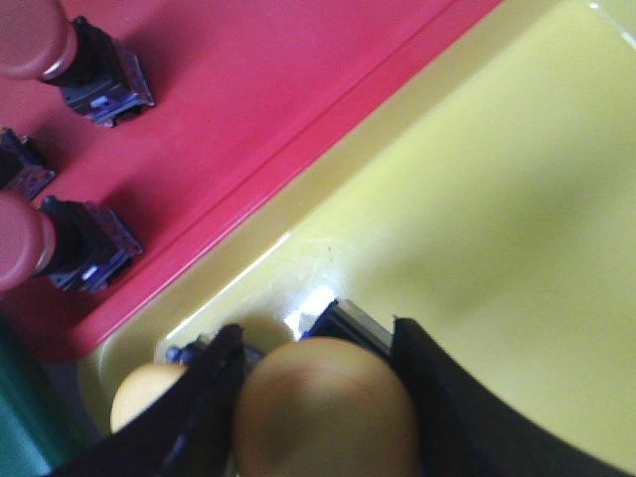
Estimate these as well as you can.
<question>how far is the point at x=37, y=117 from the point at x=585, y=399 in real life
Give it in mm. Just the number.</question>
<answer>317</answer>
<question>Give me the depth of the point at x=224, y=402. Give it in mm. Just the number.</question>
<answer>87</answer>
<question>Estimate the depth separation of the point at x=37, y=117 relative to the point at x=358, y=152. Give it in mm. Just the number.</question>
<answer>41</answer>
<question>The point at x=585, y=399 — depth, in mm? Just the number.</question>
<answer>222</answer>
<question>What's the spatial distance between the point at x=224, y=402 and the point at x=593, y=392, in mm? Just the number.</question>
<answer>200</answer>
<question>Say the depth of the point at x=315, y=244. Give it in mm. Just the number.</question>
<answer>249</answer>
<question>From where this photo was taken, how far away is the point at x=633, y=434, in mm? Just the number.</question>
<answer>217</answer>
